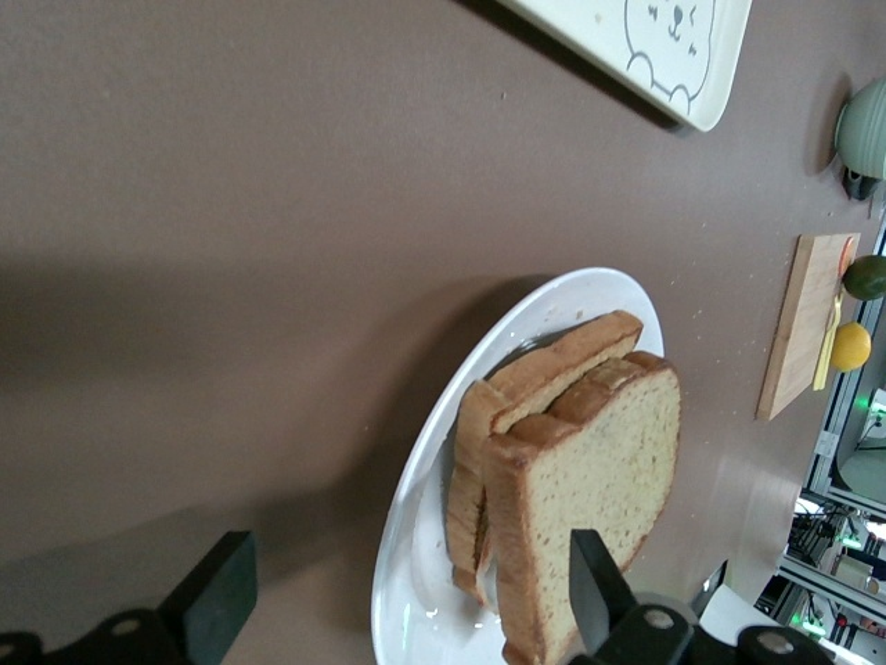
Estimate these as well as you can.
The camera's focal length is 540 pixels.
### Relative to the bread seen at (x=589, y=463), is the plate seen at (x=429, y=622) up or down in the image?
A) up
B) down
B

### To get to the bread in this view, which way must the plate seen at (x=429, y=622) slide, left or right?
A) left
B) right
B

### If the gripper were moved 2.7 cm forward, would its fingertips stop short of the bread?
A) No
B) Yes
B

